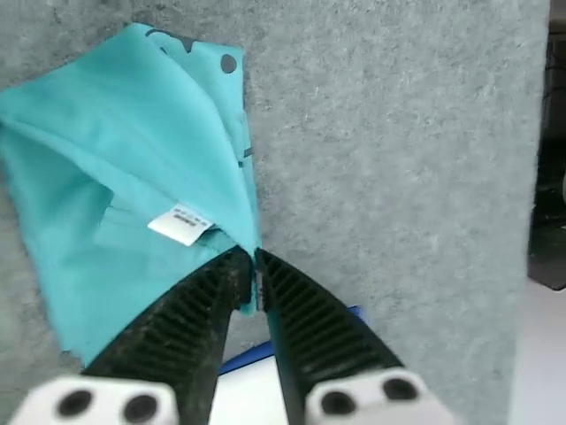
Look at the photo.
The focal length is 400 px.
the point at (384,50) depth = 27.8 cm
the point at (478,42) camera range = 30.3 cm
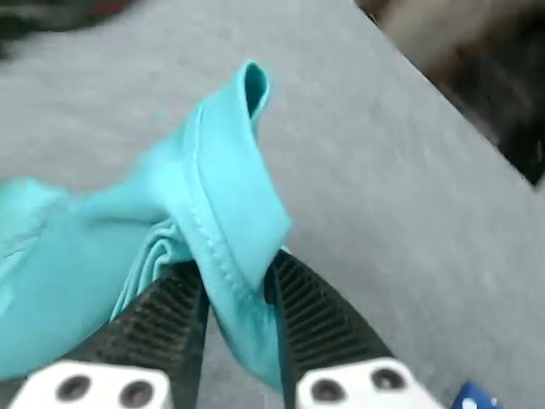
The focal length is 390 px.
the point at (125,77) depth = 32.5 cm
the point at (350,215) camera range = 33.0 cm
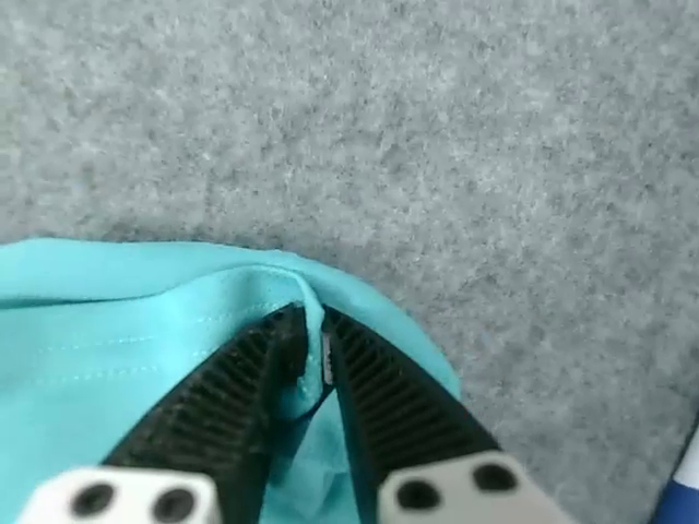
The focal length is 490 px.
the point at (487,468) depth = 7.8 cm
the point at (386,501) camera range = 7.3 cm
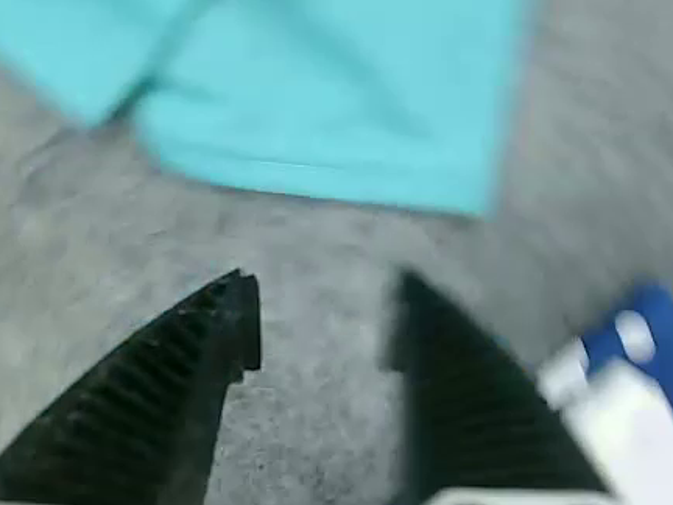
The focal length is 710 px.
the point at (369,345) depth = 24.4 cm
the point at (36,286) camera range = 21.7 cm
